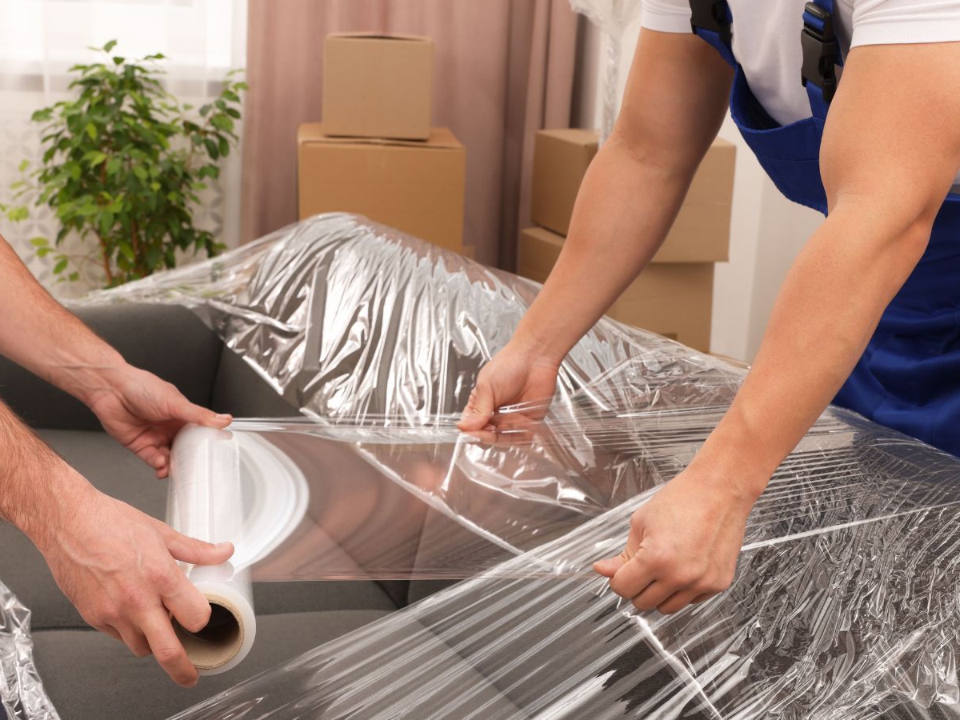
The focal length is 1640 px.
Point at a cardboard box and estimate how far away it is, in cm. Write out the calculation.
Location: (692, 219)
Opposite edges: (534, 170), (728, 217)
Span in the image = sqrt((728 - 534)^2 + (217 - 170)^2) = 200 px
Actual span ≈ 53.0 cm
Distance = focal length * actual span / span in the image = 1640 * 53.0 / 200 = 434.6 cm
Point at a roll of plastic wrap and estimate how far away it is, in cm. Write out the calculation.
Location: (212, 523)
Opposite edges: (197, 426), (225, 669)
Span in the image = sqrt((225 - 197)^2 + (669 - 426)^2) = 245 px
Actual span ≈ 34.3 cm
Distance = focal length * actual span / span in the image = 1640 * 34.3 / 245 = 229.6 cm
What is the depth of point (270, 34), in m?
5.057
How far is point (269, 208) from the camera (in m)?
5.219
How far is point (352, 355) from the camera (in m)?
3.066
